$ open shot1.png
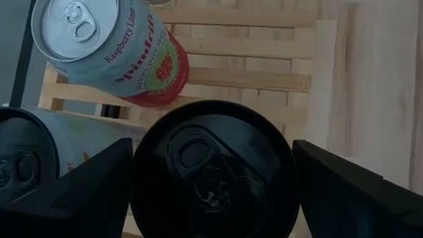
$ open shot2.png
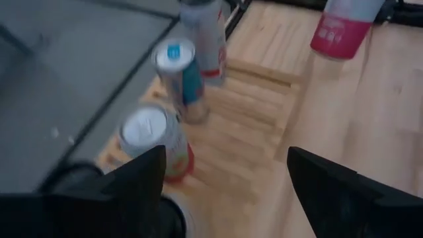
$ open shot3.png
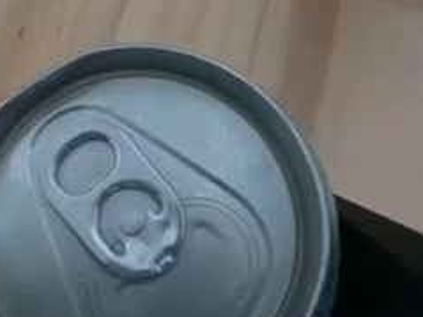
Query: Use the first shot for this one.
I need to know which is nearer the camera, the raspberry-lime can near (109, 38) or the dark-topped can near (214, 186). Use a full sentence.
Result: Out of the raspberry-lime can near (109, 38) and the dark-topped can near (214, 186), closest to the camera is the dark-topped can.
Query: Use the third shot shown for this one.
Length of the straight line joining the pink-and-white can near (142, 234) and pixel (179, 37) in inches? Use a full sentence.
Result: As the crow flies, the pink-and-white can near (142, 234) to pixel (179, 37) is 13.0 in.
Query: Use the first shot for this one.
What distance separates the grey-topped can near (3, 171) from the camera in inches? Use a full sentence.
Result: The z-distance from the camera to the grey-topped can near (3, 171) is 4.6 in.
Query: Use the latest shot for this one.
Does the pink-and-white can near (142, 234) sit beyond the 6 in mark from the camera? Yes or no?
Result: No.
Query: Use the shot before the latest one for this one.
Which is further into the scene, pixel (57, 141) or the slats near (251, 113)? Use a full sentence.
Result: Between pixel (57, 141) and the slats near (251, 113), the one lying at greater depth is pixel (57, 141).
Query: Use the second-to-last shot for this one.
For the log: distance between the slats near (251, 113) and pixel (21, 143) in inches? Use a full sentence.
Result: In the real scene, the slats near (251, 113) and pixel (21, 143) are separated by 74.1 in, point to point.
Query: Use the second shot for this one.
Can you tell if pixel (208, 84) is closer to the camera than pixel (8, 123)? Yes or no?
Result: Yes.
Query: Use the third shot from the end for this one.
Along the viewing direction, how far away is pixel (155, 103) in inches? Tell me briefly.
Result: The distance between the lens and pixel (155, 103) is 9.7 in.
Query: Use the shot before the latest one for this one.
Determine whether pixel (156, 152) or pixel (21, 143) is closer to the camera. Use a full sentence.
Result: Between pixel (156, 152) and pixel (21, 143), the one closer to the camera is pixel (156, 152).
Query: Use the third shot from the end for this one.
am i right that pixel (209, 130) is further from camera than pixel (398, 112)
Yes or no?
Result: No.
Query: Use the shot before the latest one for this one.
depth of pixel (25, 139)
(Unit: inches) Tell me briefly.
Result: The image puts pixel (25, 139) at a depth of 60.9 in.
